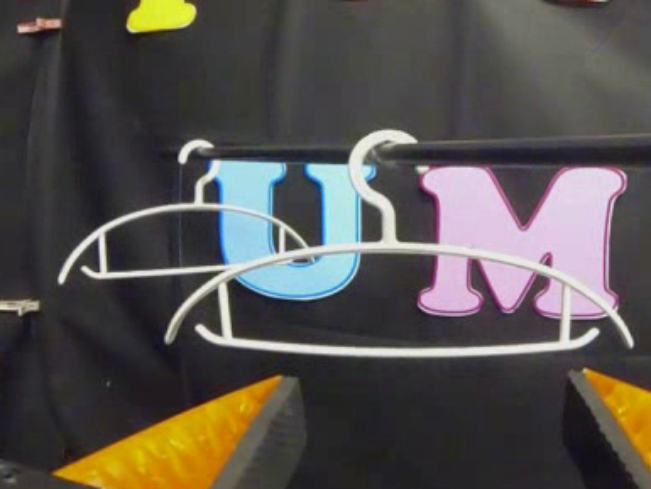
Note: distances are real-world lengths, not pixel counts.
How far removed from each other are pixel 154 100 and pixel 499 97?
69.2 cm

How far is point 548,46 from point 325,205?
0.522 metres

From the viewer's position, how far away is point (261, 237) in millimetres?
1027

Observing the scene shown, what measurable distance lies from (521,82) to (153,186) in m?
0.753

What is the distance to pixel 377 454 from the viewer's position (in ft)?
3.332

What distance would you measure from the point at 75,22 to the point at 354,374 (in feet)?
3.547

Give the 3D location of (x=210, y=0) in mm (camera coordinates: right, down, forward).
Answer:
(-260, -553, 1002)

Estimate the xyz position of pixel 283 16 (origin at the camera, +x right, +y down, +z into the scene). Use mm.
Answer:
(-97, -497, 968)

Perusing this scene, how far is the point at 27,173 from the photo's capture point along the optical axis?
3.595 feet

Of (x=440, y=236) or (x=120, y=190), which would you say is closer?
(x=440, y=236)

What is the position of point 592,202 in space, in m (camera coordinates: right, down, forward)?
(0.449, -0.068, 0.832)

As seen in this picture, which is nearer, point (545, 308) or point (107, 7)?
point (545, 308)

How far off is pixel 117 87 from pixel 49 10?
1.159ft

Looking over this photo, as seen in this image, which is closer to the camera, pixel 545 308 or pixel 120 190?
pixel 545 308

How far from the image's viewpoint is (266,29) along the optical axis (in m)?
0.982

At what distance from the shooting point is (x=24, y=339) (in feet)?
3.666

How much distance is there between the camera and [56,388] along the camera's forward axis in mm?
1147

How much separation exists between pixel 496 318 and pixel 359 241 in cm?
28.8

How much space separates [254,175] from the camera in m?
1.016

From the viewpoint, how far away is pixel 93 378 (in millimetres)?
1137

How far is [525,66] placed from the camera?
33.35 inches
